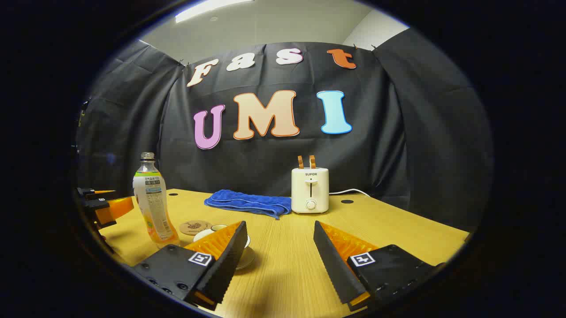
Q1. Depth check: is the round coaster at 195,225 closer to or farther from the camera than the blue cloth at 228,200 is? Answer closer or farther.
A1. Closer

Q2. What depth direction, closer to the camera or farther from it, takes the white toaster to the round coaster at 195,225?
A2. Closer

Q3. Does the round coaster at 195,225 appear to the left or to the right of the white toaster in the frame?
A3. Left

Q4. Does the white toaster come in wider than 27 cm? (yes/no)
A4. No

